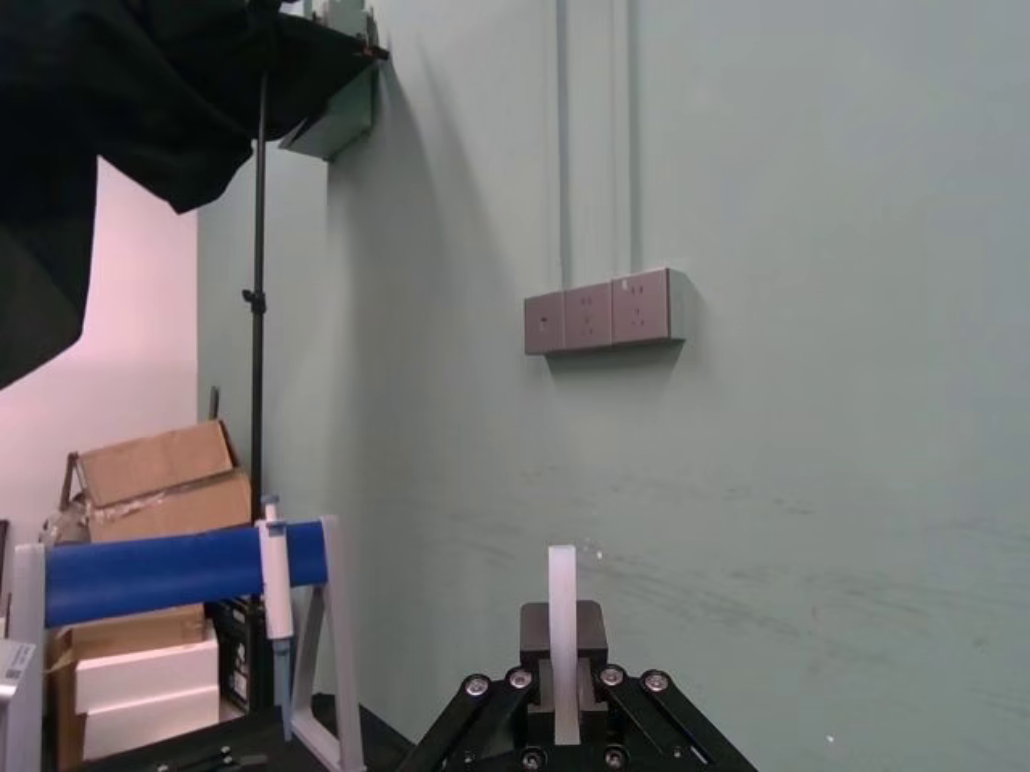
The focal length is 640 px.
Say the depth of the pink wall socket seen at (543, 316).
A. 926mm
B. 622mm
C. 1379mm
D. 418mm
A.
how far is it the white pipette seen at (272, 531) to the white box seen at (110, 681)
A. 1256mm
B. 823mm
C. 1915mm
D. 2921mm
A.
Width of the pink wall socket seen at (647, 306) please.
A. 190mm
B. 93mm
B.
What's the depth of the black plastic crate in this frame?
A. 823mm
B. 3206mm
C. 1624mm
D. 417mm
C.
